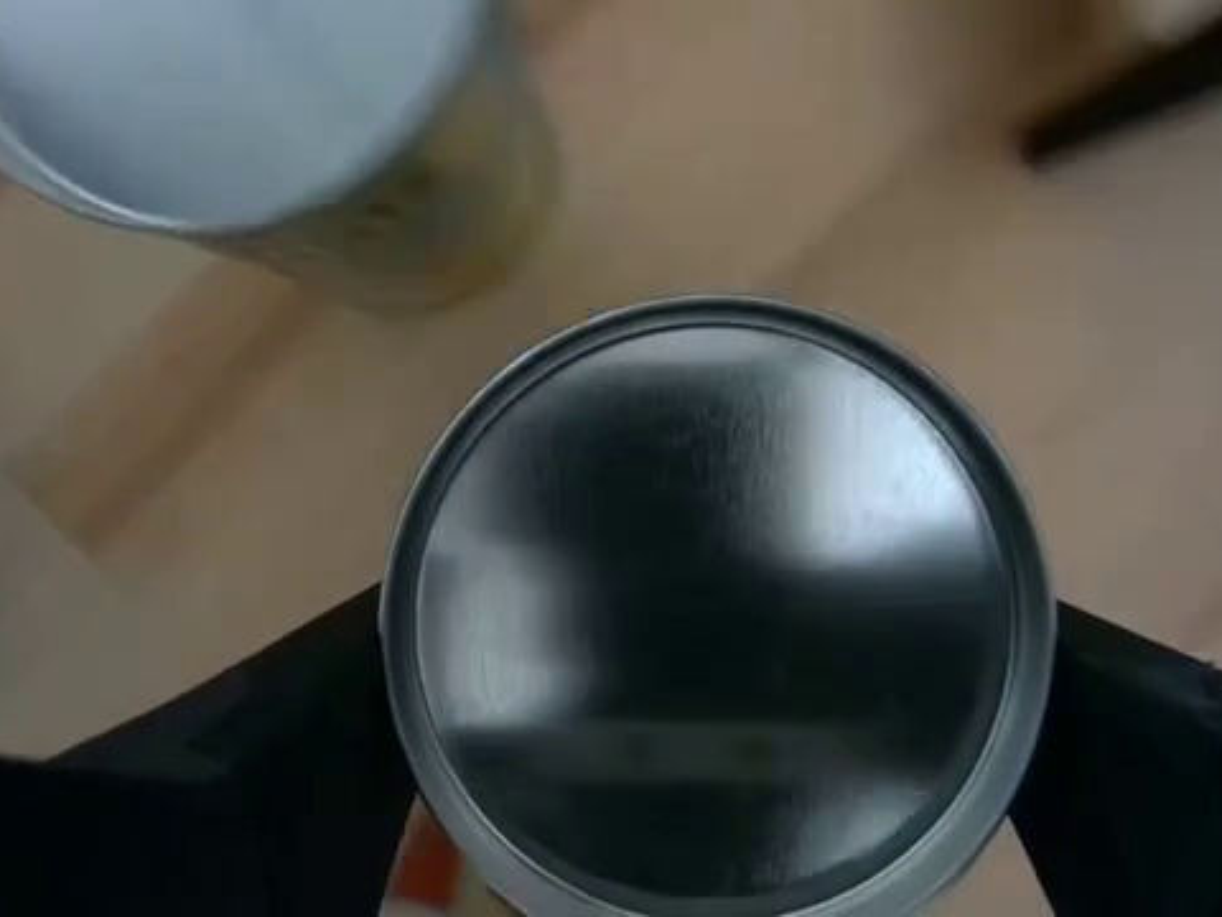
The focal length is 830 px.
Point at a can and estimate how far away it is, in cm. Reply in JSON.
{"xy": [721, 607], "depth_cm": 7.5}
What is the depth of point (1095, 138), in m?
0.196
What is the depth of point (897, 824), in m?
0.072
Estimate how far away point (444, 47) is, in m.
0.097
